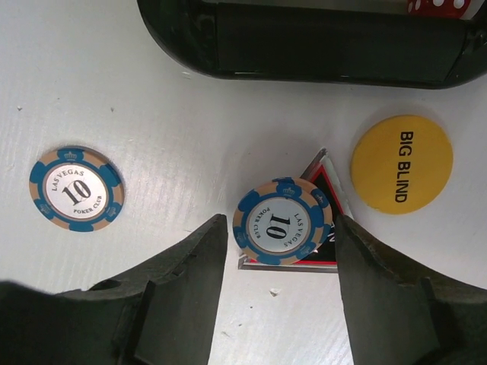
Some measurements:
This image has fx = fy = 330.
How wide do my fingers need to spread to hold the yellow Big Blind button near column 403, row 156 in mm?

47 millimetres

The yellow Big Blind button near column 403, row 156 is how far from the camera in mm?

150 millimetres

